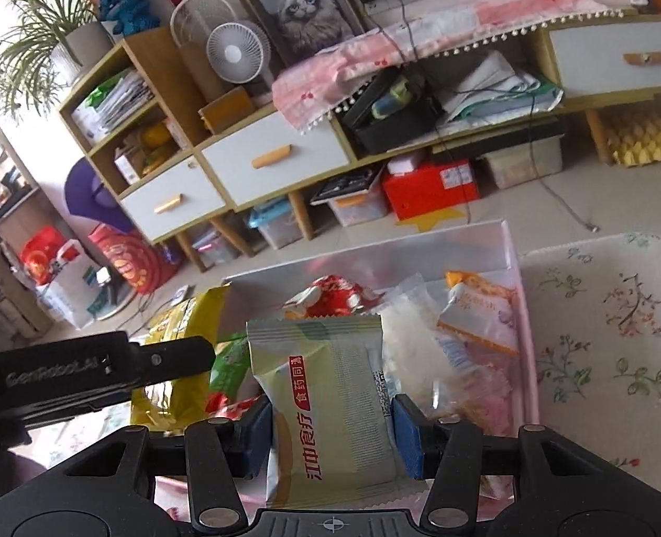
<question>Tell me which of the pale green snack packet near [334, 408] and the red packet near [334, 294] sits nearer to the lens.</question>
<answer>pale green snack packet</answer>
<question>How far does the orange-edged packet near [478, 317] lie from the point of view of this shot (cm)? Number only.</question>
<answer>20.9</answer>
<question>I want to know how far the spot at pixel [346, 127] is from the camera. Answer in cm. Number only.</question>
<answer>91.4</answer>
